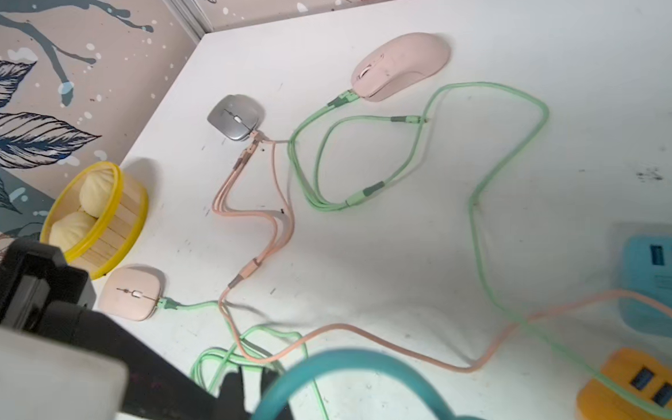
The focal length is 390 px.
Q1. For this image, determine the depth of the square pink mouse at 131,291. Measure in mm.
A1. 452 millimeters

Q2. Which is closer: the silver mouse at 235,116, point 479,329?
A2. point 479,329

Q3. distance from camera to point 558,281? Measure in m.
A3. 0.328 meters

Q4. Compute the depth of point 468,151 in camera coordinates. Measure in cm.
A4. 40.3 centimeters

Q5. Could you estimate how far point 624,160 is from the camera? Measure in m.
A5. 0.353 meters

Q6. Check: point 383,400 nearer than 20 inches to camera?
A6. yes

